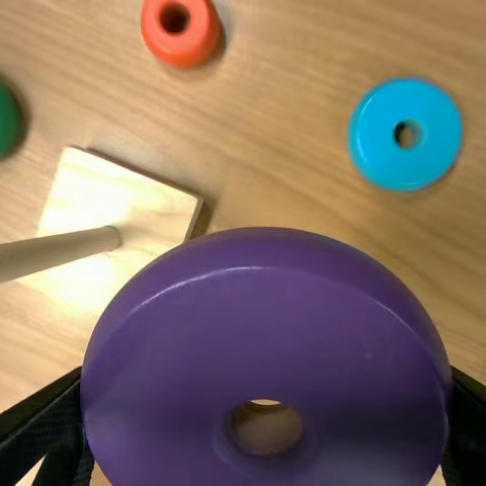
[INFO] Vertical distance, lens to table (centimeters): 24.4
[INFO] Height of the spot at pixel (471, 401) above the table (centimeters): 17.3
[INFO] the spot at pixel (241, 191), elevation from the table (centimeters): 0.0
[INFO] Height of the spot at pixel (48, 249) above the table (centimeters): 8.7
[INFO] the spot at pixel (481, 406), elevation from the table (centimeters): 17.6
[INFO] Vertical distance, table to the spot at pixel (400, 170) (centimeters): 2.0
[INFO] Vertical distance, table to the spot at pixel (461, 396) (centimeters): 17.0
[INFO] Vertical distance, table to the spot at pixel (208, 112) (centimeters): 0.0
